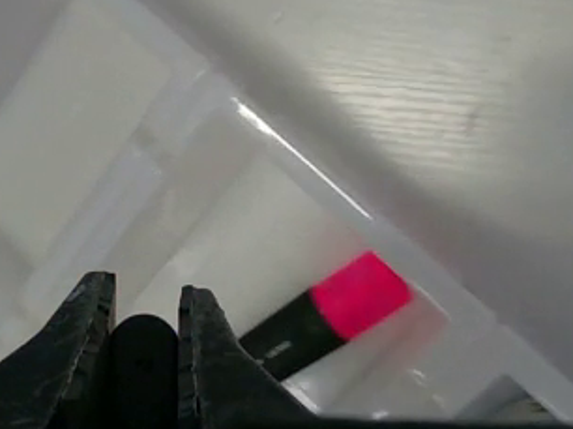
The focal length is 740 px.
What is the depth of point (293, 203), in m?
0.318
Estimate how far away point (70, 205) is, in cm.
36.6
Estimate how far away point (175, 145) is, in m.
0.256
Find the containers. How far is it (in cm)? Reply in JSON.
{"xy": [32, 117], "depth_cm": 36.9}
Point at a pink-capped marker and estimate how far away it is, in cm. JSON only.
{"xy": [328, 315], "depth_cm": 30.0}
